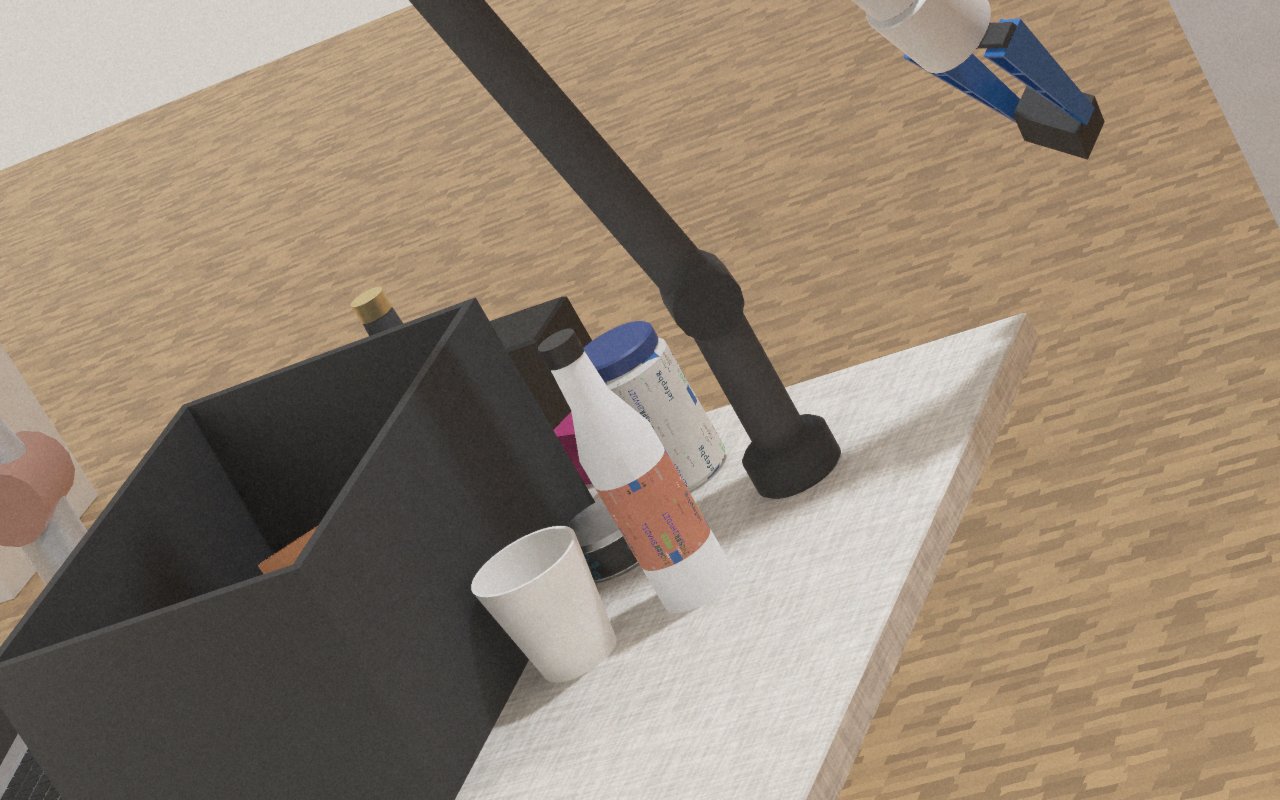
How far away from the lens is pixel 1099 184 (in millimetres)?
4954

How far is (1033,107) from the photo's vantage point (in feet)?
8.822

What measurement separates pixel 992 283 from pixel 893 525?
2274 millimetres

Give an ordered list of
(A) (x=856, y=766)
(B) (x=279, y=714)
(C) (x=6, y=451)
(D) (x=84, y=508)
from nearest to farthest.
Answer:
1. (B) (x=279, y=714)
2. (C) (x=6, y=451)
3. (A) (x=856, y=766)
4. (D) (x=84, y=508)

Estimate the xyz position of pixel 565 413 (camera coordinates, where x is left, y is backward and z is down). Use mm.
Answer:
(91, -4270, 16)

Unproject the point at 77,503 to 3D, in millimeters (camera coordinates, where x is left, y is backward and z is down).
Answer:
(951, -5916, 175)

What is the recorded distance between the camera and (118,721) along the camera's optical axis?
2597 mm

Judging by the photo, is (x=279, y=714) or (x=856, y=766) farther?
(x=856, y=766)

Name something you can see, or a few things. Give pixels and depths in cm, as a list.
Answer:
- block [1057, 125]: 267.7 cm
- bottle [638, 483]: 260.0 cm

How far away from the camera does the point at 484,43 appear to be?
8.493ft

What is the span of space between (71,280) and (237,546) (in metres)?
4.474

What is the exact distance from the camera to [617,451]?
2.591 meters

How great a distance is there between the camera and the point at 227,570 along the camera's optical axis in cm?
290.8

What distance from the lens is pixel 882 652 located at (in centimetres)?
245.1

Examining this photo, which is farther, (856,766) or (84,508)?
(84,508)

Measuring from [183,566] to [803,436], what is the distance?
527mm

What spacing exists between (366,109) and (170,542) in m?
4.534

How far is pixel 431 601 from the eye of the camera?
2.612 metres
